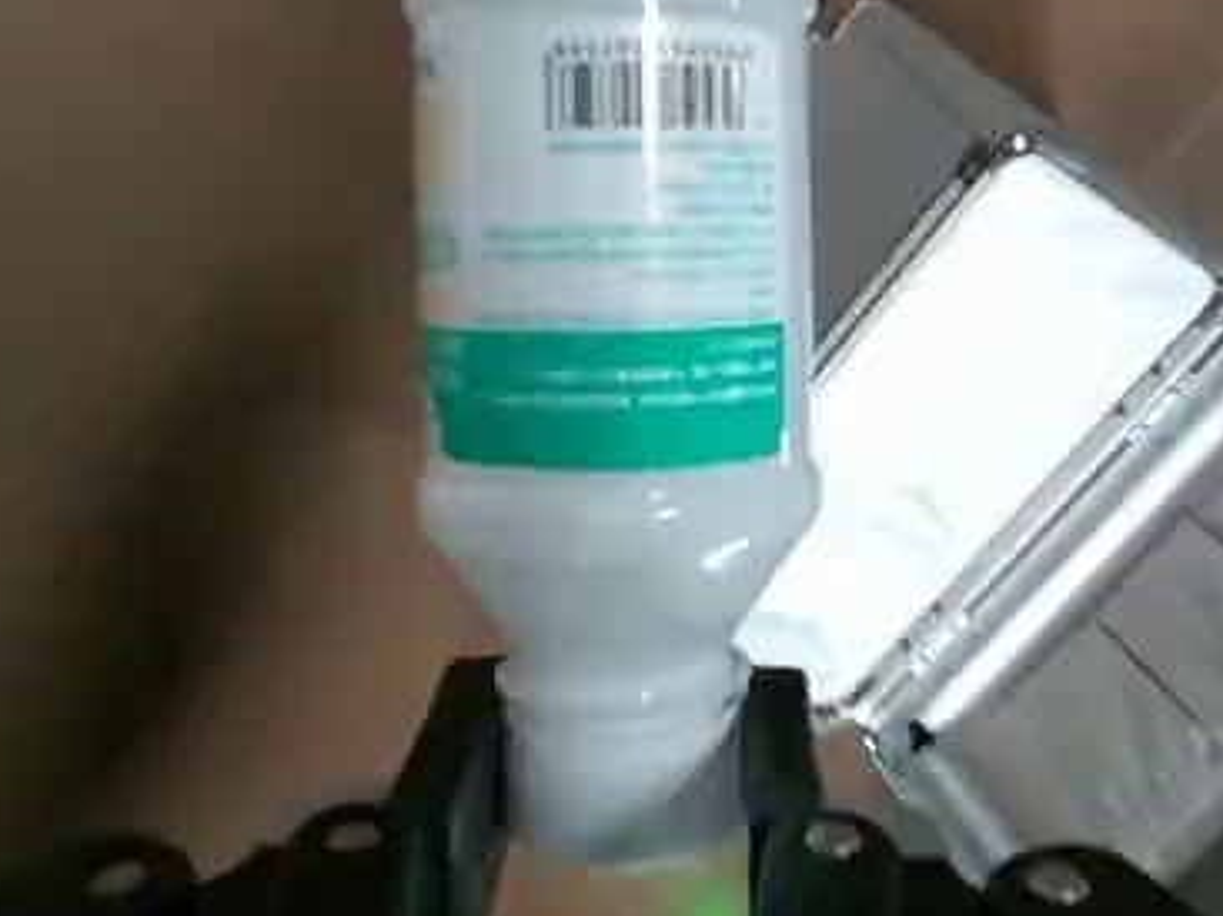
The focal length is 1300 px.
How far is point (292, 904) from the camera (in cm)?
10.0
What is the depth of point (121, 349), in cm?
44.0
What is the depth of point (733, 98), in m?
0.129
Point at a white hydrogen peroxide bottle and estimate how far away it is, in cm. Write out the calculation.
Position in the image: (609, 71)
Endpoints: (428, 392), (802, 389)
Size in pixels = sqrt((802 - 428)**2 + (392 - 389)**2) = 374 px
Real size ~ 3.9 cm
Depth = focal length * real size / size in pixels = 1300 * 3.9 / 374 = 13.6 cm
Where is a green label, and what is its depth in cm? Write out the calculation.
Position in the image: (529, 399)
Endpoints: (436, 401), (780, 394)
Size in pixels = sqrt((780 - 436)**2 + (401 - 394)**2) = 344 px
Real size ~ 3.5 cm
Depth = focal length * real size / size in pixels = 1300 * 3.5 / 344 = 13.2 cm
